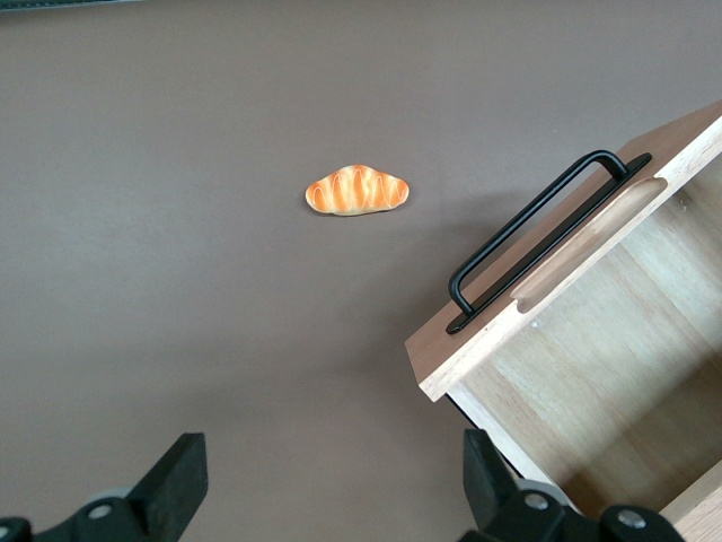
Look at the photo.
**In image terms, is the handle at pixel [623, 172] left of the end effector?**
no

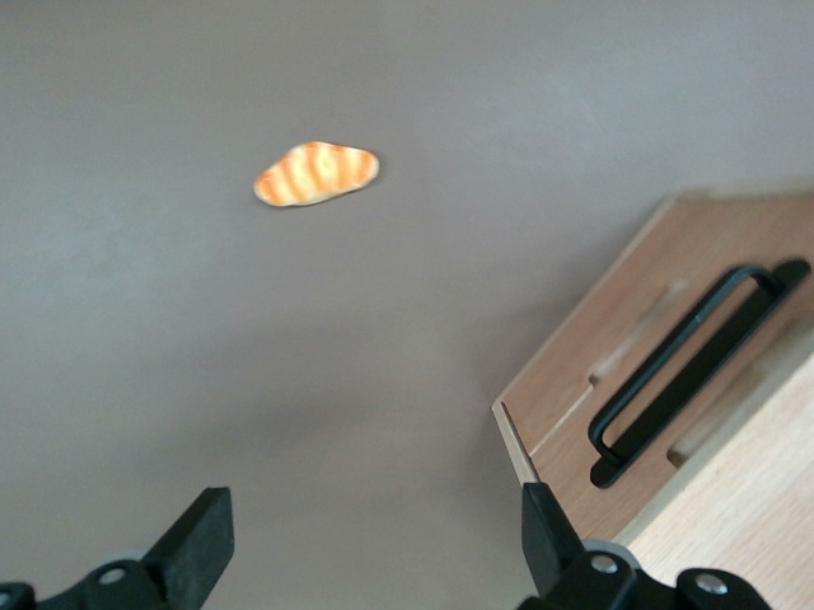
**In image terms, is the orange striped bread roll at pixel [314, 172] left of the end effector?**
yes

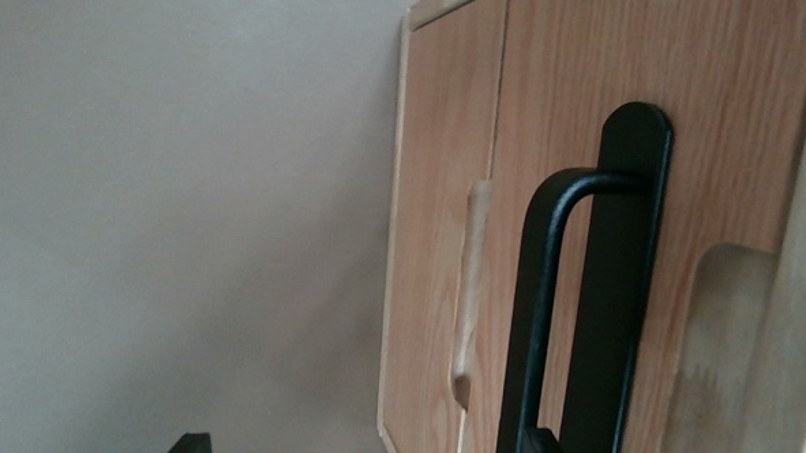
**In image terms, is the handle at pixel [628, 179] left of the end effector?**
no

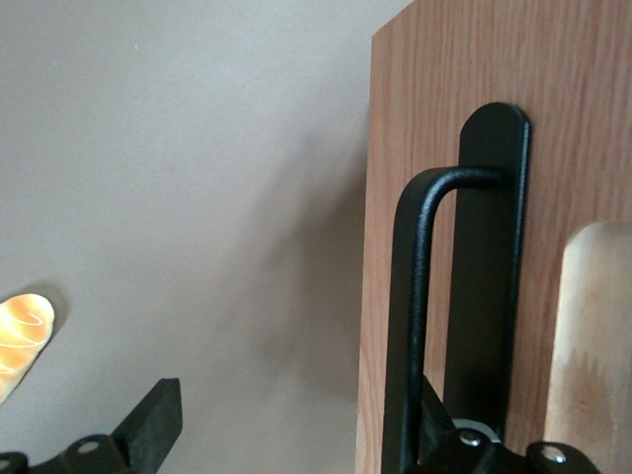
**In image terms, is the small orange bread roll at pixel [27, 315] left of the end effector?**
yes

